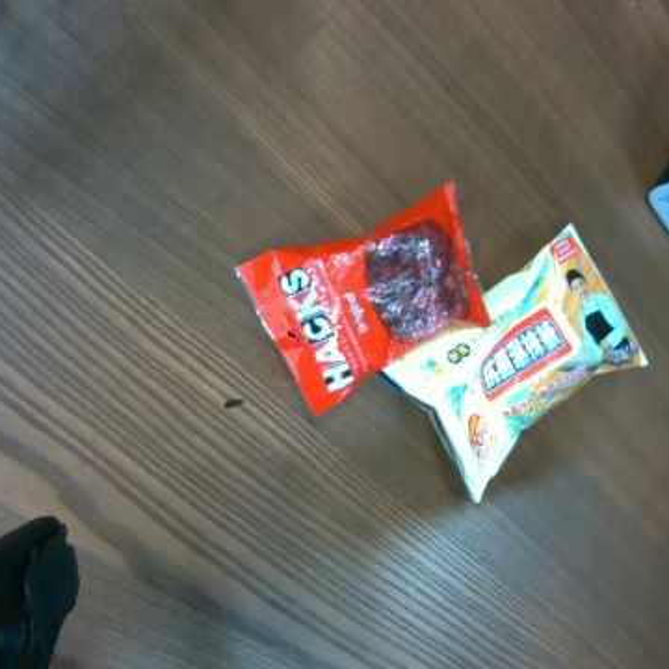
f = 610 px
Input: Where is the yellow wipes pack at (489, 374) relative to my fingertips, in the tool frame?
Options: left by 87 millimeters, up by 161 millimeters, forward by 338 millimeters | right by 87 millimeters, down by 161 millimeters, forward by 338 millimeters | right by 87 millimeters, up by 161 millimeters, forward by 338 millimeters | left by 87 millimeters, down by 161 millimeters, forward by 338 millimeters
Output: right by 87 millimeters, down by 161 millimeters, forward by 338 millimeters
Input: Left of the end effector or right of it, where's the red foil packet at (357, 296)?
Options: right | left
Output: left
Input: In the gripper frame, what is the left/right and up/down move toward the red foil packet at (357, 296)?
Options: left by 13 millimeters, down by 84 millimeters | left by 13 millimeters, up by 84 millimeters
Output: left by 13 millimeters, down by 84 millimeters
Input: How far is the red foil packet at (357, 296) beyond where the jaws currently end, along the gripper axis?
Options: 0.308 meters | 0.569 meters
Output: 0.308 meters
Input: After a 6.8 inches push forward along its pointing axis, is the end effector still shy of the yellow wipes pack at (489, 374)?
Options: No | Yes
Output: Yes
